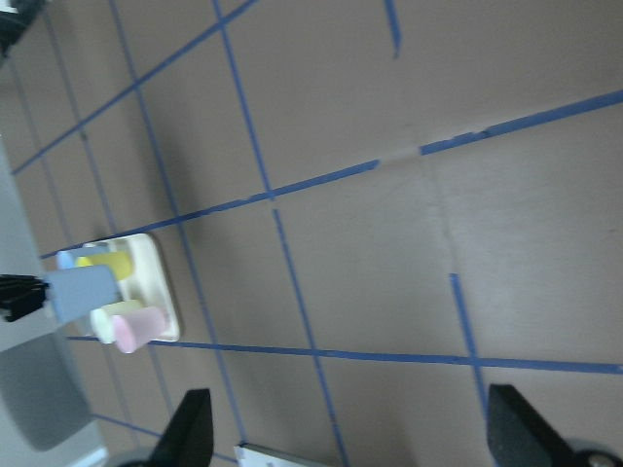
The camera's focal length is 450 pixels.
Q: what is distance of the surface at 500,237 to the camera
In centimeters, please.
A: 45.2 centimeters.
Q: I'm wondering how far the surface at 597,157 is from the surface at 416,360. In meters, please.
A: 0.301 meters.
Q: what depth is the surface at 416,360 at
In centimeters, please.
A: 55.3 centimeters.
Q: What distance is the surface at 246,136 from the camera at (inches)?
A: 25.2 inches.
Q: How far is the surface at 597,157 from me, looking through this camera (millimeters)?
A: 384 millimeters.
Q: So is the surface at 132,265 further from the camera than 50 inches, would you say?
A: No.
